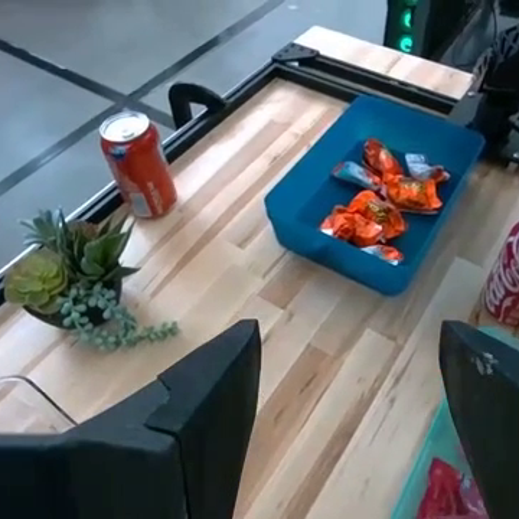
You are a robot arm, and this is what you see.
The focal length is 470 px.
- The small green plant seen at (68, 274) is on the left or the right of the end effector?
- left
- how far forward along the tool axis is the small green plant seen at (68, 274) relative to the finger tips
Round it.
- around 33 cm
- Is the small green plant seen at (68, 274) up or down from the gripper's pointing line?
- down
